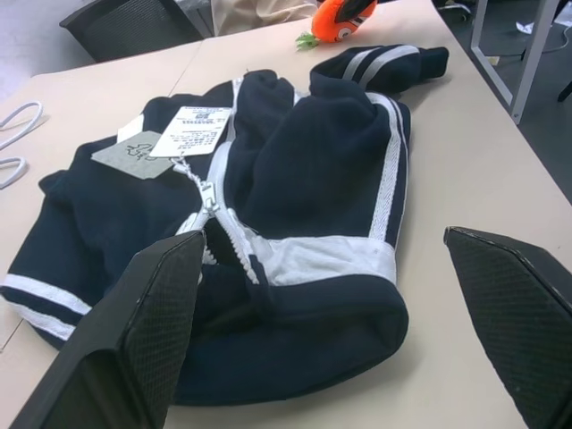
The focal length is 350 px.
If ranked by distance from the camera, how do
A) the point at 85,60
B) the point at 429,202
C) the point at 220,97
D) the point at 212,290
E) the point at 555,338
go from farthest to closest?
the point at 85,60, the point at 220,97, the point at 429,202, the point at 212,290, the point at 555,338

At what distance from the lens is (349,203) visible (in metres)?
0.237

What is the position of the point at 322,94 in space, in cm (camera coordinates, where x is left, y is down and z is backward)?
(-2.9, -9.6, -28.0)

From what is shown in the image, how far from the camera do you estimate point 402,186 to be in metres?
0.241

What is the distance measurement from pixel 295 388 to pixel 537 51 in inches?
51.87

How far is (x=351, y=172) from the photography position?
243 mm

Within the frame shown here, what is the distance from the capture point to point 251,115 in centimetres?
30.0

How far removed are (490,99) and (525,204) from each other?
14.5 cm

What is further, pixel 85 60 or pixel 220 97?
pixel 85 60

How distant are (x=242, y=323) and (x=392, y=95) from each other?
26.6 cm

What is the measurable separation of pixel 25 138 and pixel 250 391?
0.548 m

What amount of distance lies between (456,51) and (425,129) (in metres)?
0.164

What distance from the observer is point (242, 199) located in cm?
24.7

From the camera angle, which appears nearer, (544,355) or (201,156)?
(544,355)

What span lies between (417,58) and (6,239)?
435mm

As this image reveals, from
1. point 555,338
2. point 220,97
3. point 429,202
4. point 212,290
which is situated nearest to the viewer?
point 555,338

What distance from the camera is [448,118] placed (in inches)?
12.92

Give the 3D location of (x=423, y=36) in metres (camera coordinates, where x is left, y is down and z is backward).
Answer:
(-0.179, -0.235, -0.455)

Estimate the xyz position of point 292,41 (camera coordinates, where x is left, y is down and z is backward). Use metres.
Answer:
(-0.011, -0.277, -0.558)

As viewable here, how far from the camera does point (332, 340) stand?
17.9 centimetres

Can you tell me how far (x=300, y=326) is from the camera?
0.604 ft

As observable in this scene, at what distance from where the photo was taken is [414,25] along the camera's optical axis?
1.589 ft

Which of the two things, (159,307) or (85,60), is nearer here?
(159,307)
